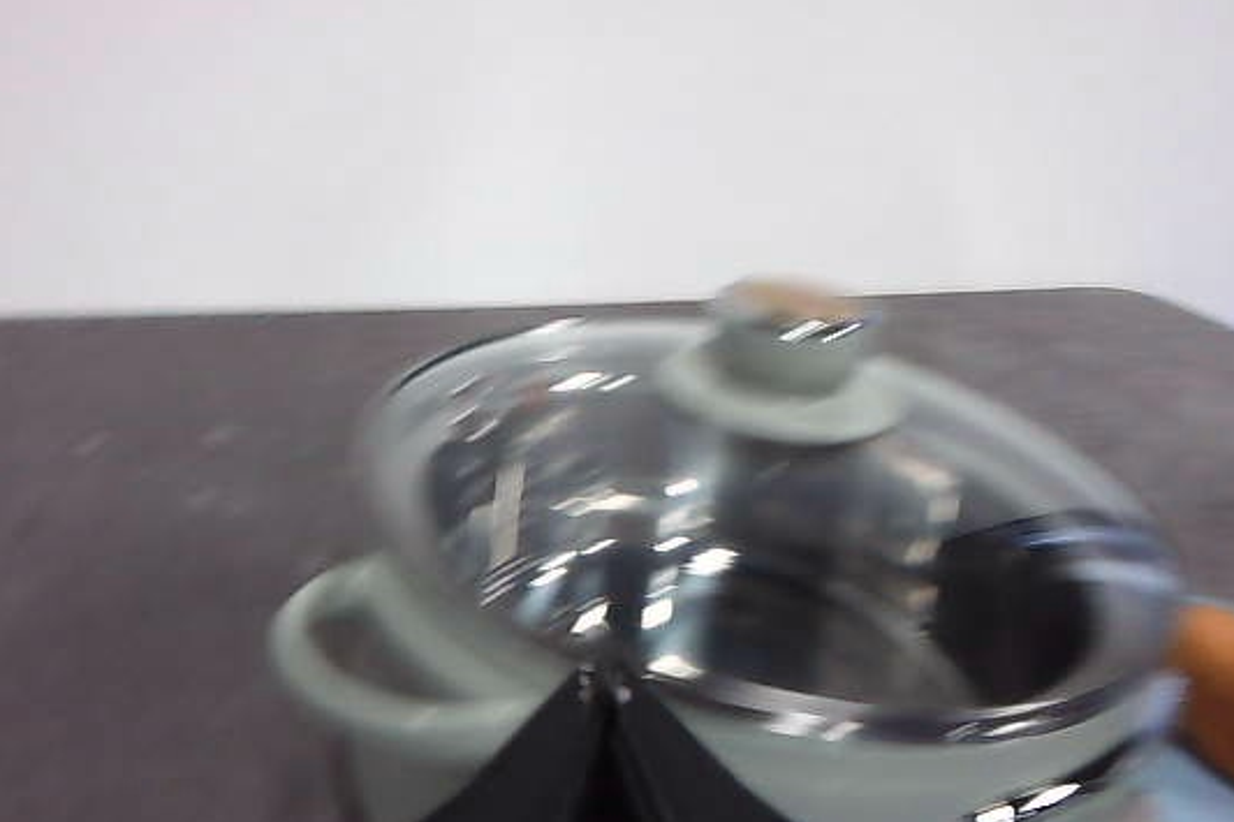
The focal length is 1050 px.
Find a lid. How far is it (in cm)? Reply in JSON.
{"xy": [526, 464], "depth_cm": 36.2}
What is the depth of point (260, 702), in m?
0.41
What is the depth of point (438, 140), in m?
0.77
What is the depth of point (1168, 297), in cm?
120.1
